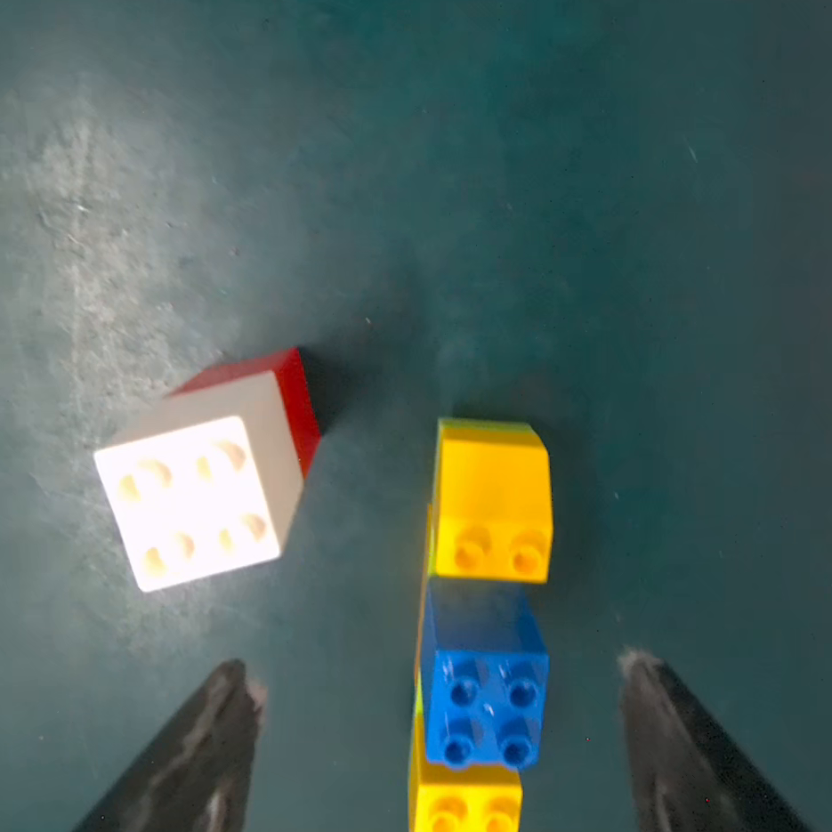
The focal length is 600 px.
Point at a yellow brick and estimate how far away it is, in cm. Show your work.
Pixel: (491, 456)
Edge pixels: (434, 496), (551, 504)
Apparent size = √((551 − 434)² + (504 − 496)²) = 117 px
Actual size ≈ 3.4 cm
Distance = focal length × actual size / apparent size = 600 × 3.4 / 117 = 17.4 cm
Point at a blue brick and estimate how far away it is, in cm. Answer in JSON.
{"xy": [485, 652], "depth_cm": 16.3}
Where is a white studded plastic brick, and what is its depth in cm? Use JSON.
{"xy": [200, 474], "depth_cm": 12.6}
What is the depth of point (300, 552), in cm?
21.6
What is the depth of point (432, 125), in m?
0.200
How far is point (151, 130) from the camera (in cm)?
19.3
